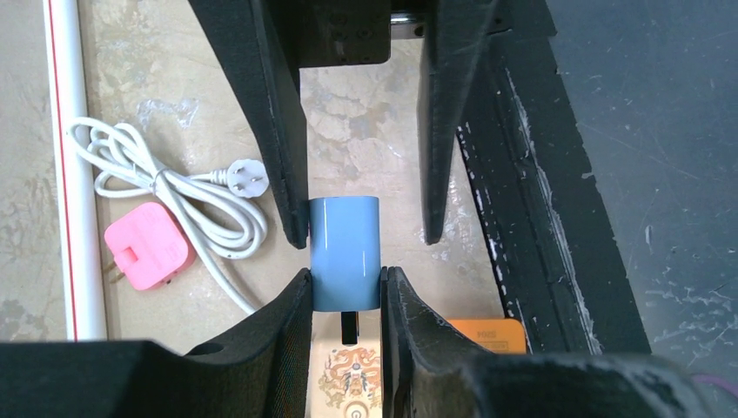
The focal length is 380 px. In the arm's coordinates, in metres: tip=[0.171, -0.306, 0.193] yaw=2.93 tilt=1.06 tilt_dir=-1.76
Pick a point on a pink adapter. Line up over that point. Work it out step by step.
Pink adapter: pixel (150, 246)
Where the gripper would land: (354, 273)
Gap right in the picture: about -0.184 m
Gap up in the picture: about 0.031 m
Picture right, in the arm's axes = (cos(yaw), sin(yaw)) = (cos(2.93), sin(2.93)) = (-0.978, 0.210)
Picture up, in the arm's axes = (-sin(yaw), cos(yaw)) = (-0.210, -0.978)
Move = gap right * picture right + gap up * picture up = -0.184 * (-0.978, 0.210) + 0.031 * (-0.210, -0.978) = (0.173, -0.069) m
Target = tip + move = (0.171, -0.306) + (0.173, -0.069) = (0.344, -0.375) m
Distance to move = sqrt(0.173^2 + (-0.069)^2) = 0.186 m
Lined up before the move (within 0.02 m)? 0.186 >= 0.02, so no
